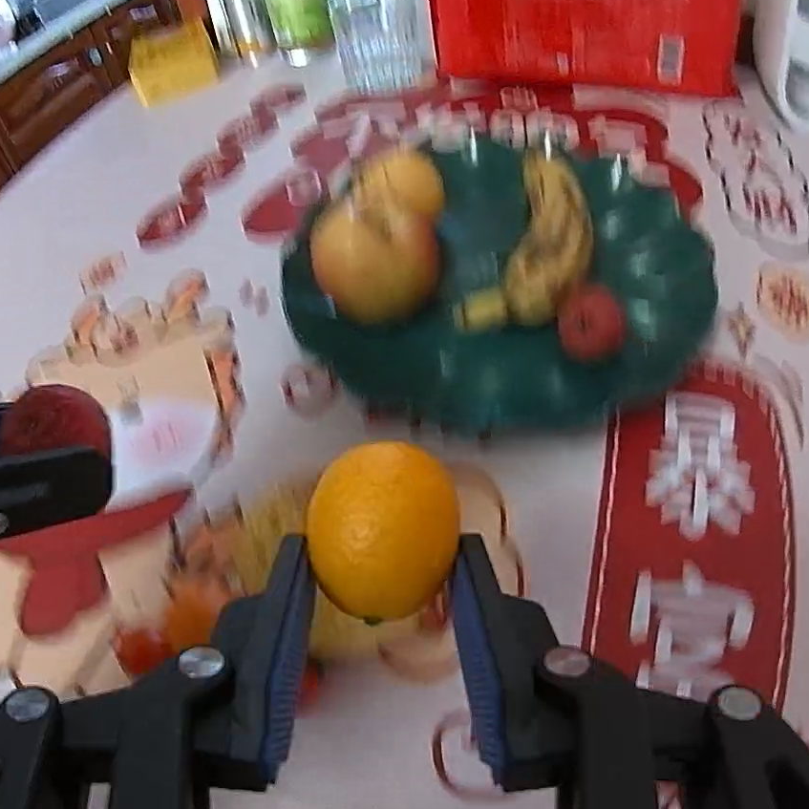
<question>The orange at pixel (380, 523) stays put; if you carried the small red fruit at pixel (593, 325) there, would you move it right or left across the image?</question>
<answer>Left.</answer>
<question>Moving the small red fruit at pixel (593, 325) horizontally to reach the yellow box at pixel (168, 62): right or left?</question>
<answer>Left.</answer>
<question>For the small red fruit at pixel (593, 325), the stationary target, which direction must the rough red fruit at pixel (52, 415) be moved horizontally in the image?</question>
<answer>Right.</answer>
<question>The rough red fruit at pixel (52, 415) stays put while the yellow box at pixel (168, 62) is moved to it. Is that move closer to the camera or farther from the camera?</question>
<answer>Closer.</answer>
<question>Which direction on screen, down or up, brings the yellow box at pixel (168, 62) to the small red fruit at pixel (593, 325)?</question>
<answer>Down.</answer>
<question>Which direction in the image, down or up, should the small red fruit at pixel (593, 325) be moved toward the orange at pixel (380, 523)?</question>
<answer>Down.</answer>
